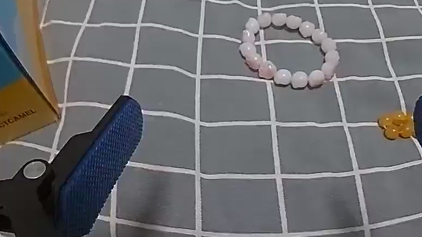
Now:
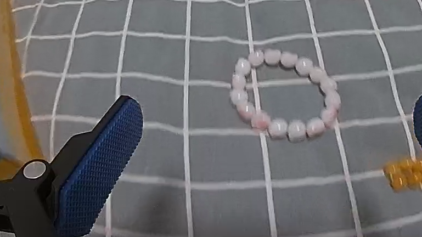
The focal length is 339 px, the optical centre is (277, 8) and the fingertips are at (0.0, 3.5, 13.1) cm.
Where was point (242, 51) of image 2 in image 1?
[252, 14]
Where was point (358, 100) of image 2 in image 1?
[355, 60]
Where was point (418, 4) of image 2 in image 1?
out of view
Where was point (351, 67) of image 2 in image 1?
[348, 33]
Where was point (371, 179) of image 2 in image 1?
[366, 127]
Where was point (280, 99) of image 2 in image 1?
[285, 53]
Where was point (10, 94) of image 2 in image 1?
[32, 36]
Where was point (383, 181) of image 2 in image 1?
[377, 131]
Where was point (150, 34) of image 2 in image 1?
out of view
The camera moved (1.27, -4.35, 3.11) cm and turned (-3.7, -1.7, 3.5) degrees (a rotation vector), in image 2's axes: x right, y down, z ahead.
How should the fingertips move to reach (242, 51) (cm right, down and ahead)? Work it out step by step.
In image 1: (252, 14)
Lens distortion: small
Without the rotation = (252, 14) rotated by (3.7, 1.7, -3.5) degrees = (262, -7)
Parallax in y = -7 - 51 = -58 px
Pixels from centre = -7 - 8 = -15 px
Depth = (focal length · move down - pixels from centre · move ahead) / parallax = (339 · (-4.35) - (-15) · 3.11) / (-58) = (-1474.65 - (-46.65)) / (-58) = -1428 / (-58) = 24.6 cm
Right of the camera = (x - centre x) · depth / focal length = (242 - 277) · 24.6 / 339 = -2.5 cm
Down from the camera = (y - centre y) · depth / focal length = (51 - 8) · 24.6 / 339 = 3.1 cm
Offset = (right, down, depth) - fingertips = (-2.5, 3.1, 24.6) - (0.0, 3.5, 13.1) = (-2.5, -0.4, 11.5) cm
If I closed now, would that point be between the fingertips? no
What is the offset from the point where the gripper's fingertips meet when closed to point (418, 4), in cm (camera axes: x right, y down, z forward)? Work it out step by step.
In image 1: out of view, so can't triangulate
Depth by eye ≈ 27.4 cm
Right of the camera ≈ 12.2 cm
Down from the camera ≈ -0.3 cm
Offset = (right, down, depth) - fingertips = (12.2, -0.3, 27.4) - (0.0, 3.5, 13.1) = (12.2, -3.8, 14.3) cm
If I closed now, would that point be between the fingertips? no
